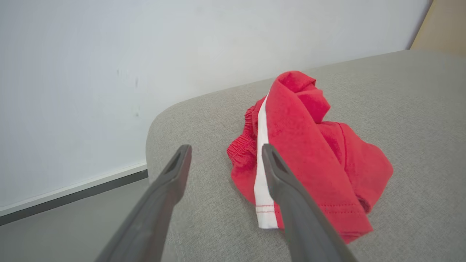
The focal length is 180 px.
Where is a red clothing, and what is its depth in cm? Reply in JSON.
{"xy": [329, 167], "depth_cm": 13.4}
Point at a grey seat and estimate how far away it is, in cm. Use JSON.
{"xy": [395, 92], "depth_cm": 30.5}
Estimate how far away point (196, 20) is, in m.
0.41
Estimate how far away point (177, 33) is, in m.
0.41
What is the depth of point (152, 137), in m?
0.33
